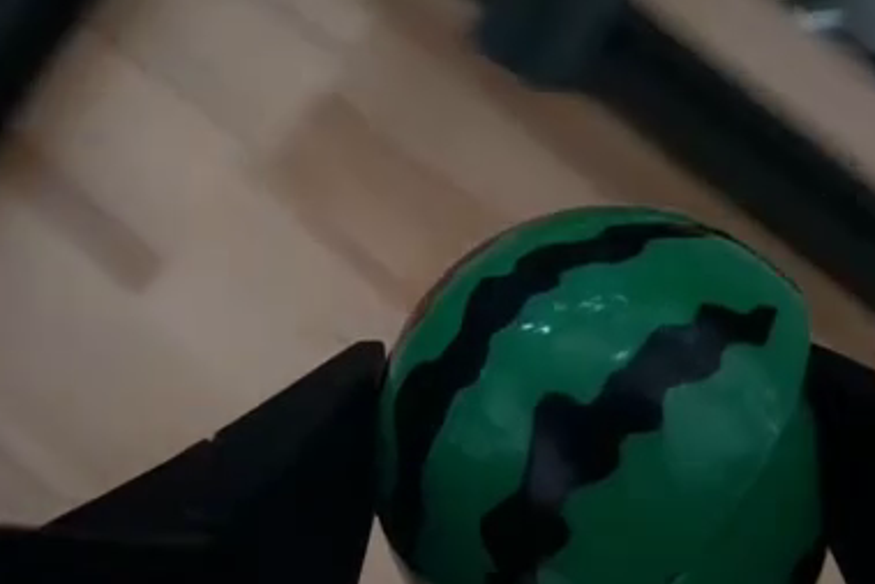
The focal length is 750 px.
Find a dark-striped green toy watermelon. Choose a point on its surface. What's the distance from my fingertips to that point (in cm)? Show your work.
Where the fingertips would meet: pixel (591, 387), depth ~ 11.0 cm
Dark-striped green toy watermelon: pixel (601, 495), depth ~ 7.2 cm
Ahead = object depth - fingertip depth = 7.2 - 11.0 = -3.8 cm
Right of the fingertips ~ -0.2 cm
Down from the fingertips ~ 0.4 cm
Distance = sqrt(ahead**2 + right**2 + down**2) = sqrt((-3.8)**2 + (-0.2)**2 + 0.4**2) = 3.8 cm
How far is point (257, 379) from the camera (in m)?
0.18
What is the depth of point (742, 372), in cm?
7.6
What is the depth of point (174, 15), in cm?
18.4
